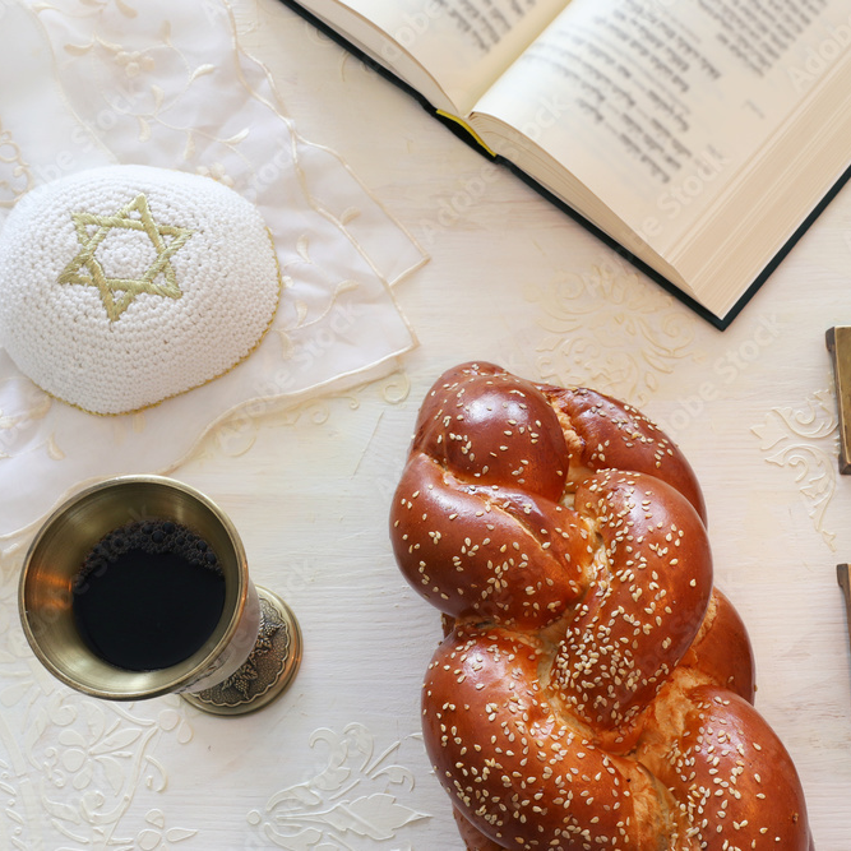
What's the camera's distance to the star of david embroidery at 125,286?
I'd say 70.5 cm.

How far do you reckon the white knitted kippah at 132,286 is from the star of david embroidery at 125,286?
Roughly 0.3 cm in a straight line.

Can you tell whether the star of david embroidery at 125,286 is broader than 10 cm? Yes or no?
no

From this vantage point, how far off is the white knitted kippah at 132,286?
I'd estimate 70.6 cm.

